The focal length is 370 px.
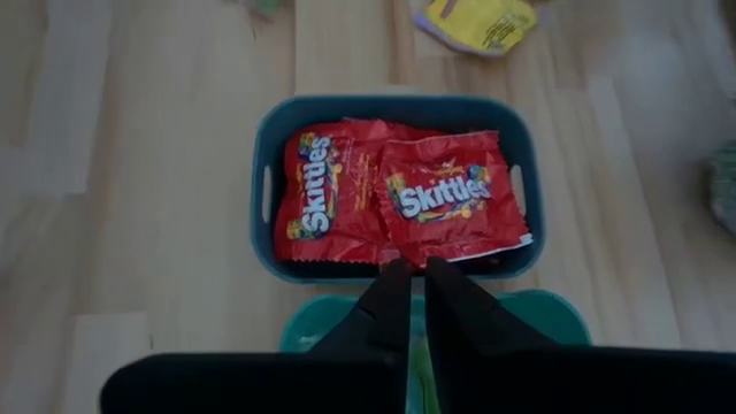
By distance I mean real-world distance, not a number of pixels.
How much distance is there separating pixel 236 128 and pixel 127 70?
9.4cm

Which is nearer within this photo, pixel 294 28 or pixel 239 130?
pixel 239 130

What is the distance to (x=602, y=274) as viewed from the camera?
0.842ft

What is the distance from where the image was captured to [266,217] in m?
0.206

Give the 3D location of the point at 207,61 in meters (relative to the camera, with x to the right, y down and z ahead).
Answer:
(-0.122, -0.111, 0.279)

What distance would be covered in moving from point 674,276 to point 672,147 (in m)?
0.100

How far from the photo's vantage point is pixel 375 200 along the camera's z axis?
7.83 inches

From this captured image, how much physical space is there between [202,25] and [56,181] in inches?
5.98

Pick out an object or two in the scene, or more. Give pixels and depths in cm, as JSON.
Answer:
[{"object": "dark teal bin", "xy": [268, 173], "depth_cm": 21.3}]

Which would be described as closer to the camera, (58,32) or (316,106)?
(316,106)

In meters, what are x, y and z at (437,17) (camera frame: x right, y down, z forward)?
(0.053, -0.153, 0.297)

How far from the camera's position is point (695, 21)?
1.052 ft

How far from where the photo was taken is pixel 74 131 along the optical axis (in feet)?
0.847

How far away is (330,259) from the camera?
19.9 centimetres

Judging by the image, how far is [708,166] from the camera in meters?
0.284

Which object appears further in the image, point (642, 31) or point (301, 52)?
point (642, 31)

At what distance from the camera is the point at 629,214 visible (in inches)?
10.62

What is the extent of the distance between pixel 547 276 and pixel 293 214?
0.175 m
